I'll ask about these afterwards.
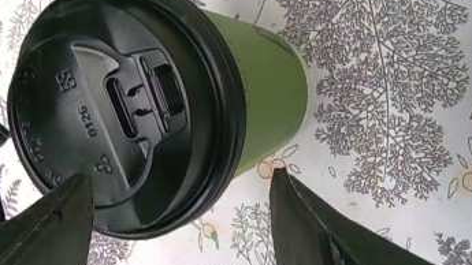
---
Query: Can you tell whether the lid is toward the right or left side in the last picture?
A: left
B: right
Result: A
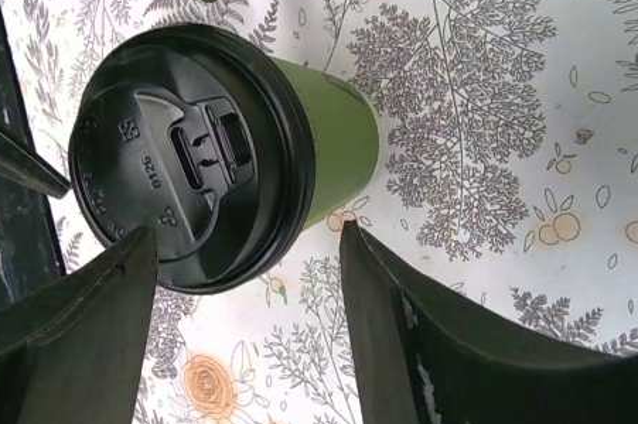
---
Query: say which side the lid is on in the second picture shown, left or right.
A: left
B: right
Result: A
